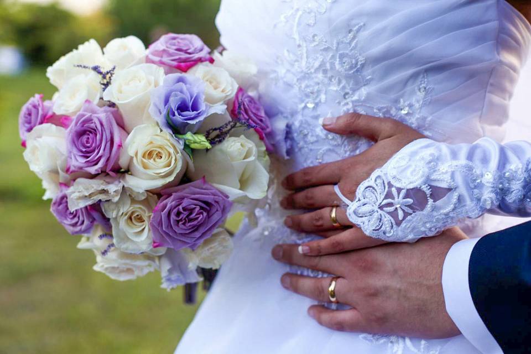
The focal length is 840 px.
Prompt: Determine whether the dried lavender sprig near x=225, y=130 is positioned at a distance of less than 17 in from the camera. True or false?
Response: False.

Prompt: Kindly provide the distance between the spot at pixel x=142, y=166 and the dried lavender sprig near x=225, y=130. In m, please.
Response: Somewhere around 0.093 m.

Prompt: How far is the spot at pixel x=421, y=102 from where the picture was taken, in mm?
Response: It's about 825 mm away.

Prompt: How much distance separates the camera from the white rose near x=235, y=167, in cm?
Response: The camera is 81.8 cm from the white rose near x=235, y=167.

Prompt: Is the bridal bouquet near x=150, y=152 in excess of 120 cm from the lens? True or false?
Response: False.

